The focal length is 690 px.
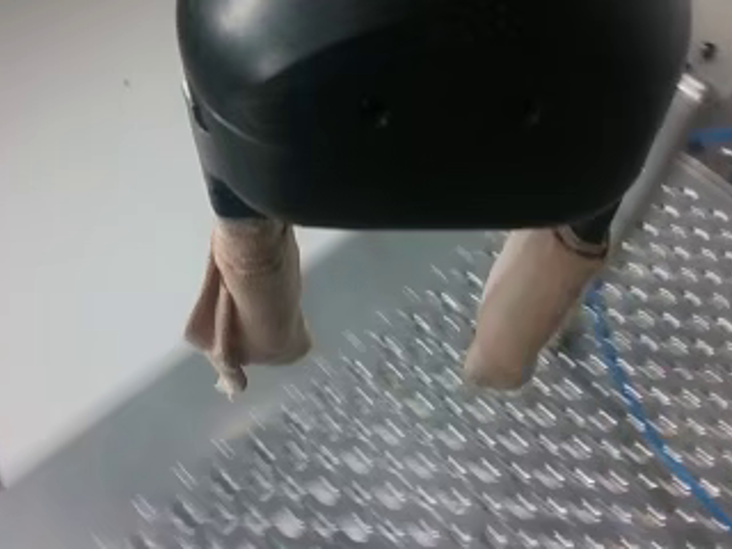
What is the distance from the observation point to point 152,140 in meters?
0.394

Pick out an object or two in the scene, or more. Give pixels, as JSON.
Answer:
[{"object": "cable", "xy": [653, 435]}]

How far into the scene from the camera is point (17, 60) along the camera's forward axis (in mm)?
418

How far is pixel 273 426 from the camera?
0.306 metres

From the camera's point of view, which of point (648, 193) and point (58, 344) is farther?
point (648, 193)

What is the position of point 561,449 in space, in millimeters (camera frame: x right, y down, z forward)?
(88, 79, 312)

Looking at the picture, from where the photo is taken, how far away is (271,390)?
31.5cm

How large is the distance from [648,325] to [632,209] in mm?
74

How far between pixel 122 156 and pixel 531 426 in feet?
0.851

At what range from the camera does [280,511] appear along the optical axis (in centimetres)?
28.7

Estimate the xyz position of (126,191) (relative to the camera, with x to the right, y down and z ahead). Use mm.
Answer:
(-128, -45, 373)

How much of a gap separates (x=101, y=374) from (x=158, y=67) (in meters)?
0.204

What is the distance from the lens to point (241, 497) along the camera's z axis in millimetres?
288

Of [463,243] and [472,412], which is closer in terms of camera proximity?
[472,412]

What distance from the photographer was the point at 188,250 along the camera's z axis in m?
0.356

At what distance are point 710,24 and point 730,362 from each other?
265 mm

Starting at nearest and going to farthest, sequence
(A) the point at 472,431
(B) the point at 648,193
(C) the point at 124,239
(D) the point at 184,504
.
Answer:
(D) the point at 184,504 < (A) the point at 472,431 < (C) the point at 124,239 < (B) the point at 648,193

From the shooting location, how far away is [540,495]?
30.0 cm
